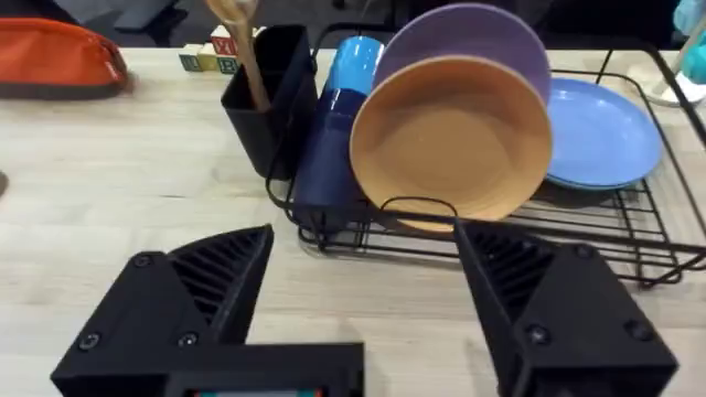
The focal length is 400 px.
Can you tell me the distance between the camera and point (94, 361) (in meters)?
0.107

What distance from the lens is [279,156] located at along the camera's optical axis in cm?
39.8

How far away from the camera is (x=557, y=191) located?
17.98 inches

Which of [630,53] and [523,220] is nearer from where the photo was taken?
[523,220]

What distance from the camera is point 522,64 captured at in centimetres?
39.0

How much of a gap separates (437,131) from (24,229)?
0.454 metres

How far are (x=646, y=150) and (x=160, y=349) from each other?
1.658ft

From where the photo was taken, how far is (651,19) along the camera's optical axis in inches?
50.48

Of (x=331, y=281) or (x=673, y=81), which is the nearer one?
(x=331, y=281)

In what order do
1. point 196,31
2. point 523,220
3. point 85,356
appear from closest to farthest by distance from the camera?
1. point 85,356
2. point 523,220
3. point 196,31

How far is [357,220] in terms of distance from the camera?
1.345 feet

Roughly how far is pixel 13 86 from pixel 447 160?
26.08 inches

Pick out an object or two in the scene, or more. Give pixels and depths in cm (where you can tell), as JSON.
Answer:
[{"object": "tall black utensil cup", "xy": [265, 99]}, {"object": "blue cup", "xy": [348, 110]}, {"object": "orange-brown plate", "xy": [463, 138], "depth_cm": 36.5}, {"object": "flat blue plate", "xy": [601, 138], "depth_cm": 46.9}, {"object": "purple plate", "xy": [485, 39], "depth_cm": 38.4}, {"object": "black wire rack", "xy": [415, 215]}]

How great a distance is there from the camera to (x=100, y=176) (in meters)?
0.489

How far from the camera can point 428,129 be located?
1.199 ft

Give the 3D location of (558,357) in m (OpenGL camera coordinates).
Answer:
(0.053, -0.043, -0.106)

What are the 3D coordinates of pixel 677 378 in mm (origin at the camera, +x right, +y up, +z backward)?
(263, -153, -331)

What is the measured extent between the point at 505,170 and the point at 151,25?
41.33 inches
